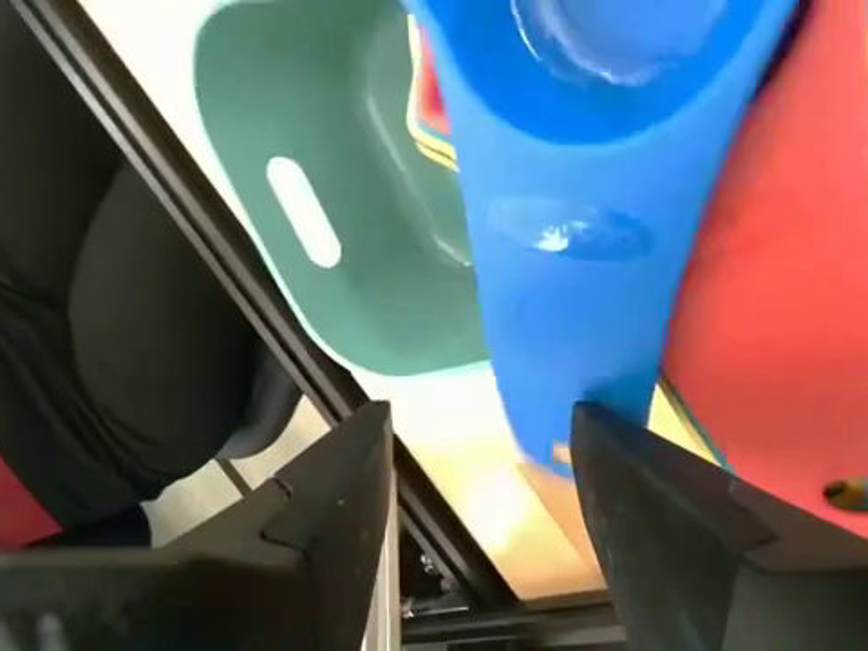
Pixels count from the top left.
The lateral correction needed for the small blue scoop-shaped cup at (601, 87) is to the right.
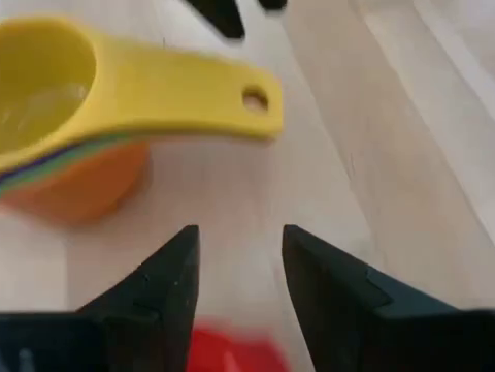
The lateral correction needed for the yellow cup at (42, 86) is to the left.
